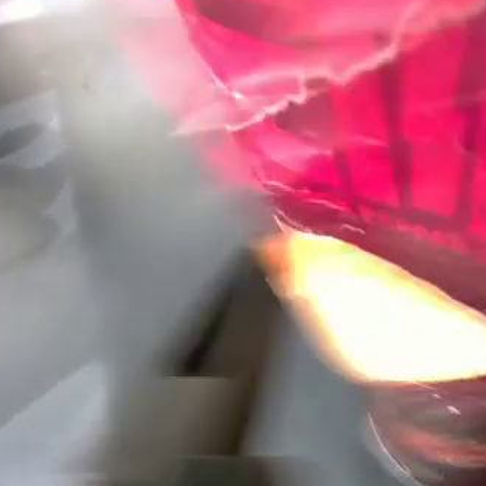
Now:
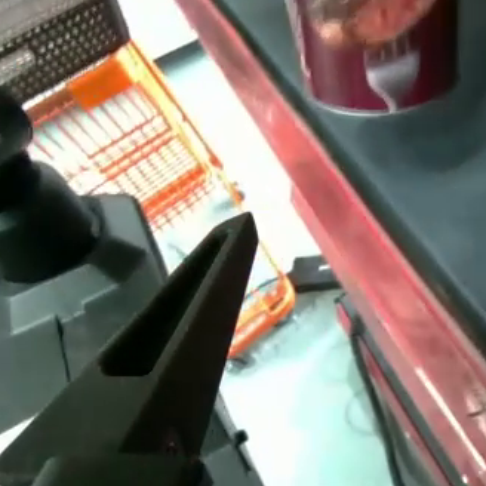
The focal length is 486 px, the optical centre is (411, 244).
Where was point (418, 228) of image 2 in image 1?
out of view
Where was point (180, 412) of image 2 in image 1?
on the gripper
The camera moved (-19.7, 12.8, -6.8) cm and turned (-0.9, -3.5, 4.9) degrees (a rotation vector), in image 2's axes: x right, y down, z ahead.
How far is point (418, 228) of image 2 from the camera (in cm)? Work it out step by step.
In image 1: out of view, so can't triangulate
Estimated depth ≈ 21.9 cm
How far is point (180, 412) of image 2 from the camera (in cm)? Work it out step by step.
In image 1: it moves with the camera, so can't triangulate
Estimated depth ≈ 8.1 cm
